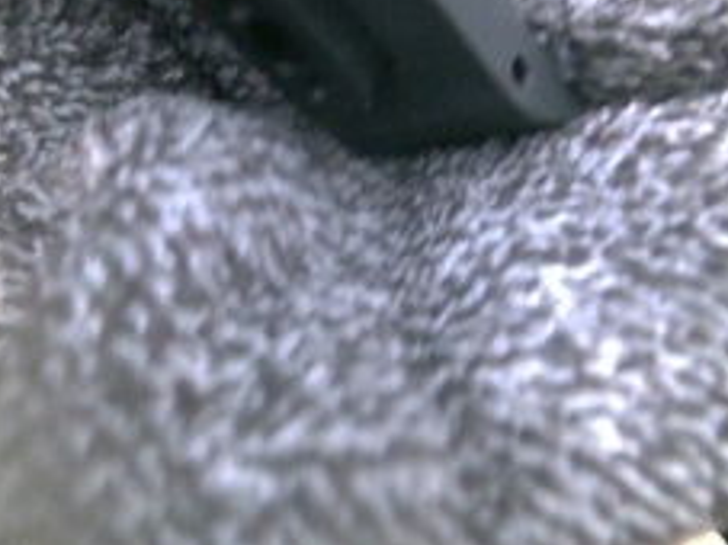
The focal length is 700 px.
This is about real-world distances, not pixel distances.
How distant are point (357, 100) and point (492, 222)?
0.016 m

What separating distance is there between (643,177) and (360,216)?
2.4 centimetres

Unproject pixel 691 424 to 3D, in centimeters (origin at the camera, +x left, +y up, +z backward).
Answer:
(-2.3, -1.1, -5.3)

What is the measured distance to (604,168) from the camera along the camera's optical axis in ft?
0.204

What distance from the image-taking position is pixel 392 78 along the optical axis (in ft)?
0.191

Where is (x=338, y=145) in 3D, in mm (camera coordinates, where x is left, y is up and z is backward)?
(3, 12, -65)

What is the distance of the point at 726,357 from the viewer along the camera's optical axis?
54 mm

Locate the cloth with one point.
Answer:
[424,376]

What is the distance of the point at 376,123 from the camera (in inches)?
2.47

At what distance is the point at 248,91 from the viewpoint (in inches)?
2.38

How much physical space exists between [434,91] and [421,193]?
0.011 meters

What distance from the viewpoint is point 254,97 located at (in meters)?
0.061

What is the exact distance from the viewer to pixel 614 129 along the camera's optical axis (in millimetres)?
63

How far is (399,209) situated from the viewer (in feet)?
0.213
